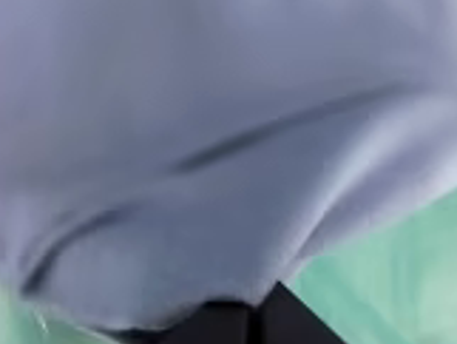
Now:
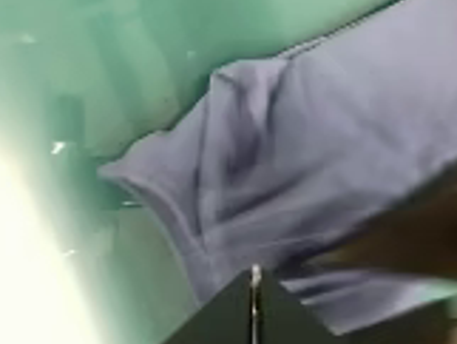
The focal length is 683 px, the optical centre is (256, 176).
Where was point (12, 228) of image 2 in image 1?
out of view
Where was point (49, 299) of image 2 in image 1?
out of view
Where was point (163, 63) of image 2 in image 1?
out of view
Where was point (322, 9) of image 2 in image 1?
out of view
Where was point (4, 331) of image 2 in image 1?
out of view
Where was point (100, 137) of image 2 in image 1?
out of view
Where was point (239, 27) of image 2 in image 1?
out of view
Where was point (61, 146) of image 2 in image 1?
out of view
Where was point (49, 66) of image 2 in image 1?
out of view
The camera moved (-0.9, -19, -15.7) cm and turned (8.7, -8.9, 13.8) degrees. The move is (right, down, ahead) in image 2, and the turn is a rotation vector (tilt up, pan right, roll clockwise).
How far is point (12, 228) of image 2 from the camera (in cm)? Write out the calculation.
Match in image 1: out of view, so can't triangulate
Depth by eye: about 38.6 cm
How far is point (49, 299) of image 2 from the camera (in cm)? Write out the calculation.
Match in image 1: out of view, so can't triangulate
Depth by eye: about 39.4 cm
